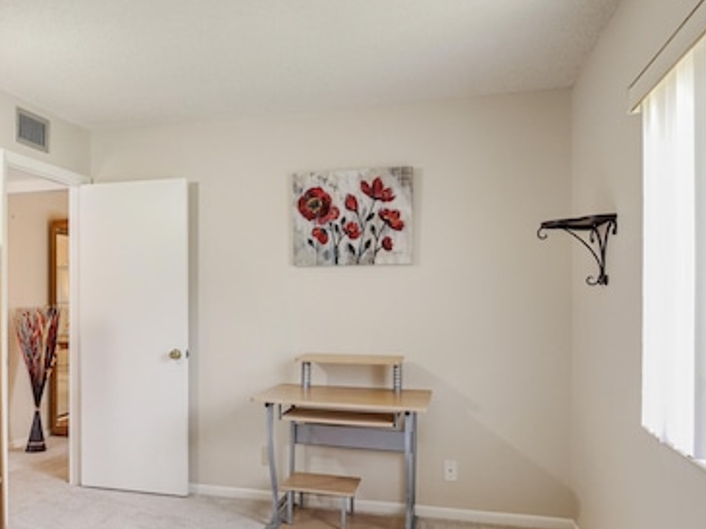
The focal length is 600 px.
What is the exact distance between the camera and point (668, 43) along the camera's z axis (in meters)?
1.89

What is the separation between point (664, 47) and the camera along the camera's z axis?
6.32ft

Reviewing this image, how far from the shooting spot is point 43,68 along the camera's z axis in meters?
2.89

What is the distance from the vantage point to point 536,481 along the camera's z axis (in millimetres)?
3463

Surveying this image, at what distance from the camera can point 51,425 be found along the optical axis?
5.26 meters

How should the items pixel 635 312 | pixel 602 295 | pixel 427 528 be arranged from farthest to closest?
pixel 427 528 → pixel 602 295 → pixel 635 312

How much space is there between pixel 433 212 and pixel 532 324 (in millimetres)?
833

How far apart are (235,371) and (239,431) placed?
39 cm

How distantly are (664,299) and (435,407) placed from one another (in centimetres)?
176

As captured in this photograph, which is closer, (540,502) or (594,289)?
(594,289)

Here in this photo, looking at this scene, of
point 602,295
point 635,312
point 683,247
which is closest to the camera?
point 683,247

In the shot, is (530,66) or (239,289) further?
(239,289)

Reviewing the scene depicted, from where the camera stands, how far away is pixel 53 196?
5.26 metres

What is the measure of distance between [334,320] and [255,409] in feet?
2.55

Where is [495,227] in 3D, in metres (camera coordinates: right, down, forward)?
(0.78, -0.20, 3.56)

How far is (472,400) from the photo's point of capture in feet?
11.6

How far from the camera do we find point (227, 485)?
375cm

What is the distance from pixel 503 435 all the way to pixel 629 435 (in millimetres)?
1199

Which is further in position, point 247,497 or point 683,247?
point 247,497

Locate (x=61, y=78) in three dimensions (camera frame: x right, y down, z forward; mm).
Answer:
(-1529, -974, 3036)

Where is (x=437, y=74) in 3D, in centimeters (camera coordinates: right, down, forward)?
(42, -98, 326)

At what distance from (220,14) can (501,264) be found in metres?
2.01

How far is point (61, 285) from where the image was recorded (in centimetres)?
525
